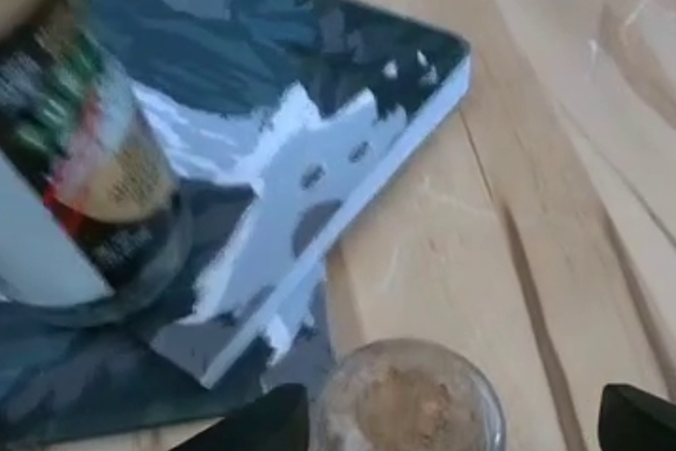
Camera frame vertical offset sign from the gripper axis for the glossy pouch @ 282,172	up
TCP to the glossy pouch @ 282,172 along tool axis (centimetres)	10.5
sideways move to the glossy pouch @ 282,172 (centimetres; count left as positive)	4.3
